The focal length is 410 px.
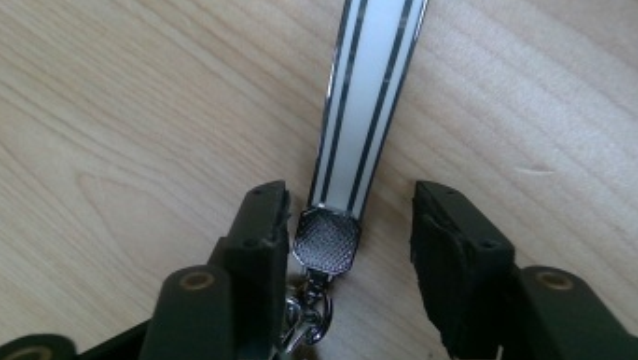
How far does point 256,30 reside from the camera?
0.354 ft

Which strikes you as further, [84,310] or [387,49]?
[84,310]

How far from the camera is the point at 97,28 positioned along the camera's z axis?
4.52 inches

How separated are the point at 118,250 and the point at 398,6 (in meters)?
0.107

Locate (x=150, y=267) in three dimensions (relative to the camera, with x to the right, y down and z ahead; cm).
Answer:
(-5.2, 2.7, 12.5)

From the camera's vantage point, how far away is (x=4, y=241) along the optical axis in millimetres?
132

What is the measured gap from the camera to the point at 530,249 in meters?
0.106

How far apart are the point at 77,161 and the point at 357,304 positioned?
0.094 meters

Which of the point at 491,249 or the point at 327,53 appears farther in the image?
the point at 327,53

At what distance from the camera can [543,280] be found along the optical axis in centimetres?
6.7

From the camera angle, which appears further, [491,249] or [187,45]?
[187,45]

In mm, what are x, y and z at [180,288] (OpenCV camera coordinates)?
(-23, 18, 65)

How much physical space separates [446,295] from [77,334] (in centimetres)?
12.3

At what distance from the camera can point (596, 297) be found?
0.063 metres

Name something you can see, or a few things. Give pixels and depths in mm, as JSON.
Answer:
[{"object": "desk", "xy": [62, 109], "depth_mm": 121}]

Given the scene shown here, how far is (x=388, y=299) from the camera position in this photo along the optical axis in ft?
0.375

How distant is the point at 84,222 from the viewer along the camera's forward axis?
4.96 inches

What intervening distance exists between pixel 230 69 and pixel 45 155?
0.066m
